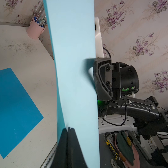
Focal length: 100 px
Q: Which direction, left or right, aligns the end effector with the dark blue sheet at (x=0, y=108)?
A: Left
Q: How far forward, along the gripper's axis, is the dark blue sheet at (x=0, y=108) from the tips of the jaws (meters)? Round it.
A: 0.25 m
